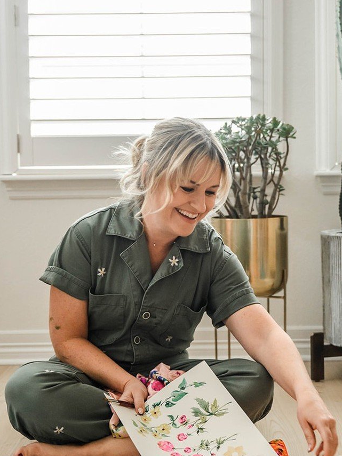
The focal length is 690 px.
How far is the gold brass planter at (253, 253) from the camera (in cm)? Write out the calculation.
Edges: (260, 217), (260, 298)
True size ≈ 26.2 cm
Size in the image = 298 - 217 = 81 px
Distance from the camera = focal length × true size / size in the image = 690 × 26.2 / 81 = 223.2 cm
